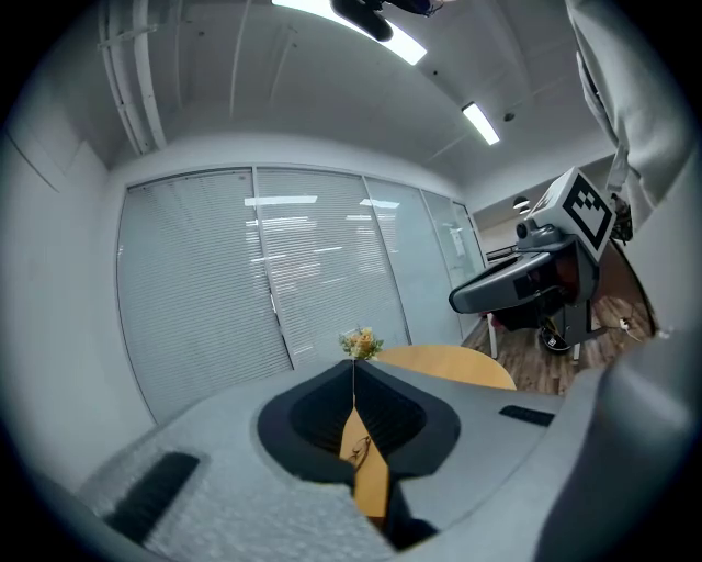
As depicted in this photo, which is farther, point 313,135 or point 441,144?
point 441,144

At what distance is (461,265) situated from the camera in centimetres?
240.5

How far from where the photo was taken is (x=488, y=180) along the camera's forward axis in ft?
8.814

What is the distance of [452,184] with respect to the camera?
299.7 cm

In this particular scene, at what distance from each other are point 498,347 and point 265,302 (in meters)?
2.502

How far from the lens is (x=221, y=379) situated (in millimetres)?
771

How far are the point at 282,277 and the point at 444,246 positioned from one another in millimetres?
2213

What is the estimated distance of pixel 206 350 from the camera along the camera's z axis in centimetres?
76.7

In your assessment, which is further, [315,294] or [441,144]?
[441,144]

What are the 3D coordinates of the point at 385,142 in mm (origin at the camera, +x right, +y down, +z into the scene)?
(500, -2051, 2008)

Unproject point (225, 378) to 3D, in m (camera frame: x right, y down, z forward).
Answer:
(-0.774, 0.599, 0.787)

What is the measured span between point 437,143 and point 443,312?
2994 mm

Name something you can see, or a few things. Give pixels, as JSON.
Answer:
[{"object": "glasses", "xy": [359, 451]}]

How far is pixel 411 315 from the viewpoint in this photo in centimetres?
162.5

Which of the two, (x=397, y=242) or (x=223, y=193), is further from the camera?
(x=397, y=242)

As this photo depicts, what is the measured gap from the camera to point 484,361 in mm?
592

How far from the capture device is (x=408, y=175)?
2.122 meters

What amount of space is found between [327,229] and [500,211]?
4278 millimetres
